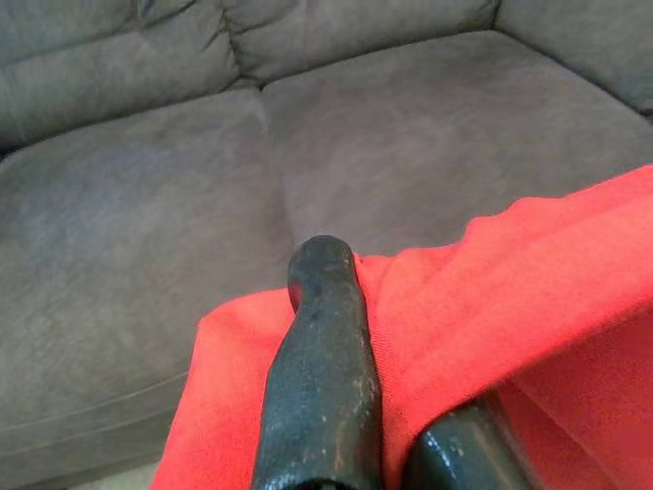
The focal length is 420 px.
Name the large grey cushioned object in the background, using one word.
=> Couch
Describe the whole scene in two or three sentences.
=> A grey couch with seat cushions and a backrest fills the background. In front of it, bright red fabric spreads across the lower right, with two dark, glossy gripper fingers against it. A small patch of light floor shows at the bottom left.
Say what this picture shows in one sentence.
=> A gripper with dark, shiny fingers is at a piece of red fabric in front of a grey couch.
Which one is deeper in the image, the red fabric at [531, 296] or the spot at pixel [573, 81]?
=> The more distant is the spot at pixel [573, 81].
